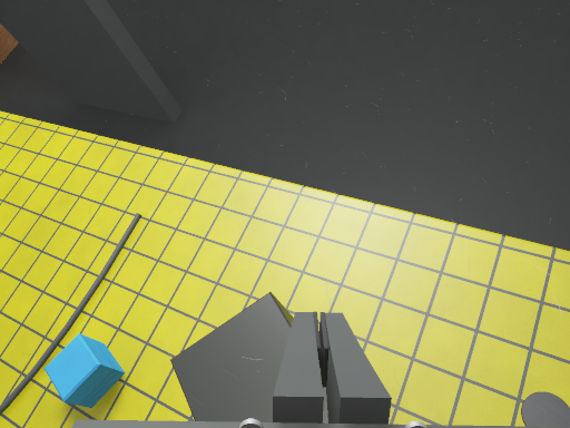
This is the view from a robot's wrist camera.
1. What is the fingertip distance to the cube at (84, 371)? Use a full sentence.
From the end effector fingertips to the cube at (84, 371) it is 18.5cm.
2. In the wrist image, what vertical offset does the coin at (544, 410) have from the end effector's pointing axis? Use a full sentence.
The tool-frame vertical offset from the gripper line to the coin at (544, 410) comes out to 7.9cm down.
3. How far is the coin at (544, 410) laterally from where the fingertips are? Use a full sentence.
Relative to the jaws, the side-to-side position of the coin at (544, 410) is 11.2cm to the right.
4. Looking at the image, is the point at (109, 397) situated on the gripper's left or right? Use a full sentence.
Relative to my fingers, the point at (109, 397) is on my left.
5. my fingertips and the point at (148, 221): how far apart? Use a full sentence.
Measured from the fingertips, the point at (148, 221) is 23.4cm away.
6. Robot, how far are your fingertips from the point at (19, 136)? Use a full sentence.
The distance separating the point at (19, 136) from the fingertips is 41.9cm.
